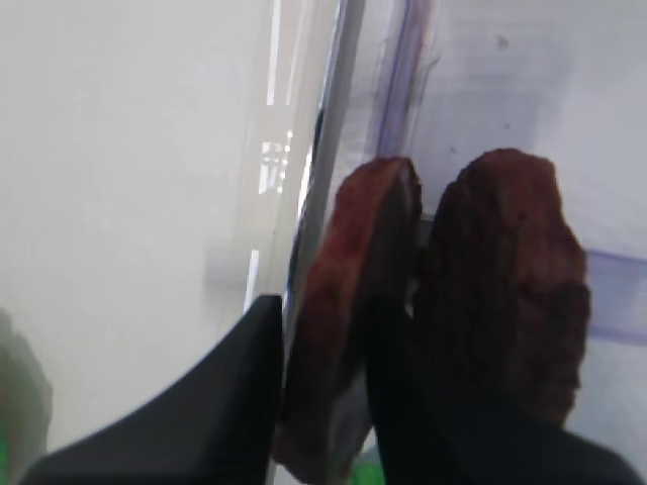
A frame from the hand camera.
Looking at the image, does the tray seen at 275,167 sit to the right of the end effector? no
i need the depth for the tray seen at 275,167 about 7.2 inches
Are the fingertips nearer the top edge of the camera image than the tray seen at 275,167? no
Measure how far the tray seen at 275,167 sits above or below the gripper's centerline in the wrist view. up: 0.9 inches
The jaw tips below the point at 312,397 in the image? no
